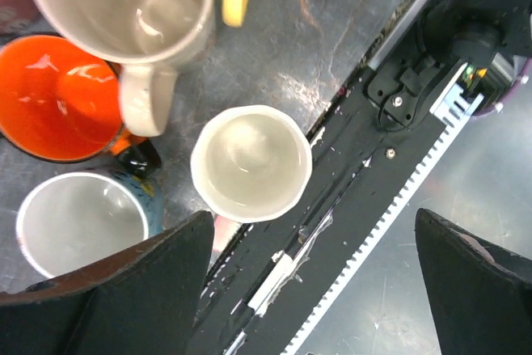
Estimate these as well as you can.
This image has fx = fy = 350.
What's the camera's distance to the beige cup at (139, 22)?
30.4cm
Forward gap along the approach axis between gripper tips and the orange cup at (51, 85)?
14.5cm
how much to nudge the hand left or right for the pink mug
left: 22.8cm
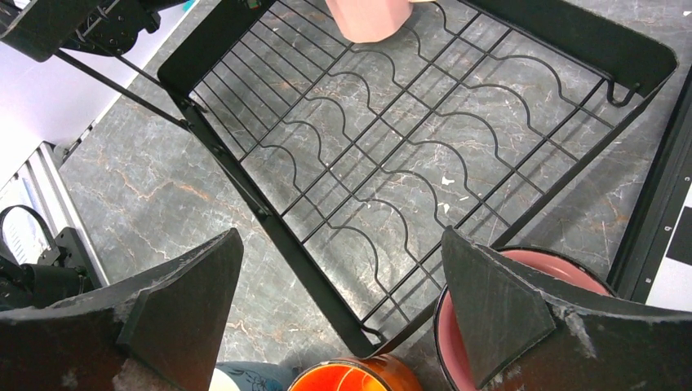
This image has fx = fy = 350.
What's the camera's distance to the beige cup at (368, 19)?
33.2cm
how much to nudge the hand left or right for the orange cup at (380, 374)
right: 2.5cm
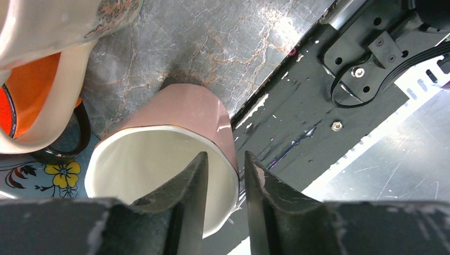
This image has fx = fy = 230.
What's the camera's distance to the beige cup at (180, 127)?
11.0cm
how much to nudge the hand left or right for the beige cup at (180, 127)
left: 2.1cm
